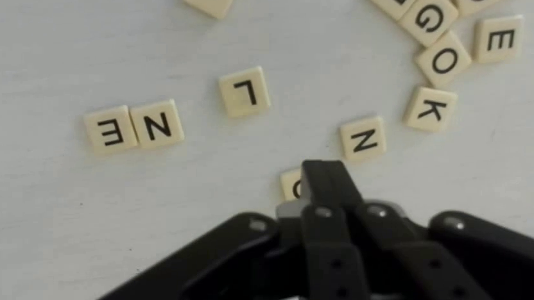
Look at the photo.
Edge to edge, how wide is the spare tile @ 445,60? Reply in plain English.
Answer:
A gripper closing on the spare tile @ 445,60 needs an opening of about 2.0 cm.
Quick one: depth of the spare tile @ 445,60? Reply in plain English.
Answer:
The z-distance from the camera to the spare tile @ 445,60 is 20.0 cm.
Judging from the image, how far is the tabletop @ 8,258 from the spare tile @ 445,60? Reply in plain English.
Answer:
The tabletop @ 8,258 and the spare tile @ 445,60 are 21.6 cm apart.
